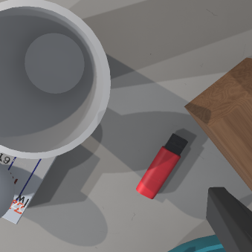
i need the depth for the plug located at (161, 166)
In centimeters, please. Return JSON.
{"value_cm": 24.5}
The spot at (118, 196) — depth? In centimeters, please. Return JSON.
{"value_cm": 25.8}
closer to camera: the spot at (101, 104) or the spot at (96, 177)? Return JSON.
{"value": "spot at (101, 104)"}
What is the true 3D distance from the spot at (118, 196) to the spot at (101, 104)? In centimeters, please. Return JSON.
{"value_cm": 13.5}
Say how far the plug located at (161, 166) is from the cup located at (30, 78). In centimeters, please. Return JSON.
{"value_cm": 11.4}
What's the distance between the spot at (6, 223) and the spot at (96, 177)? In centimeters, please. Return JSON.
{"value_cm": 8.3}
